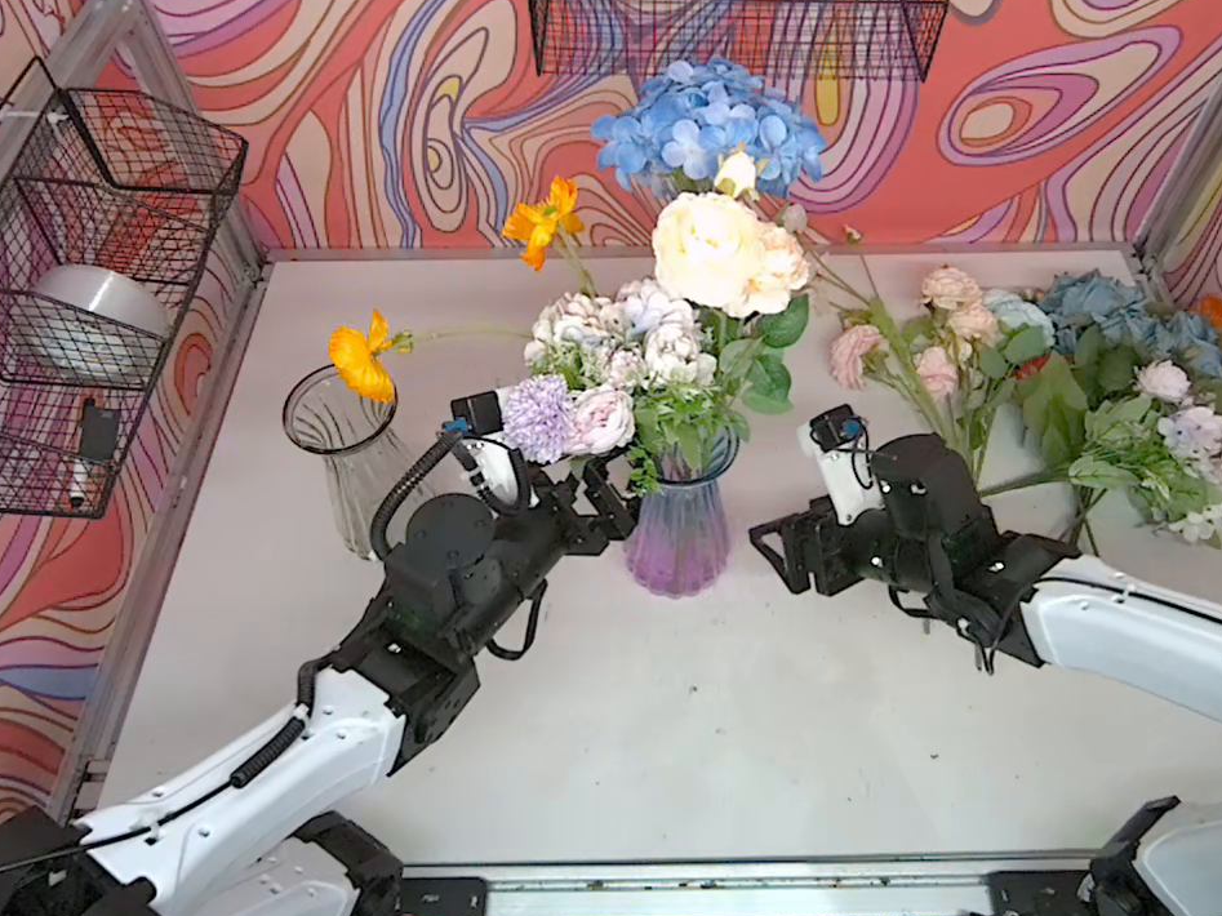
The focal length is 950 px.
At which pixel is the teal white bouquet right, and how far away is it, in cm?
(1129, 396), 98.0 cm
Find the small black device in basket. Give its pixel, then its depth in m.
(102, 423), 0.746 m
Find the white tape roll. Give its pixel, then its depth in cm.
(100, 290), 75.6 cm
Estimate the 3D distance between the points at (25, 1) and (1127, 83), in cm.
115.1
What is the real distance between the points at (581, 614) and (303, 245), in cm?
66.1
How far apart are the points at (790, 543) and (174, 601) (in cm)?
61.6
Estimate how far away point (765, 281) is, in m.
0.675
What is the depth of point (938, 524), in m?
0.681
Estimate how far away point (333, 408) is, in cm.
85.0
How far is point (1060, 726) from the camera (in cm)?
84.2
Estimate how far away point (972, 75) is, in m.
1.100
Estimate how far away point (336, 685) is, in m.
0.580
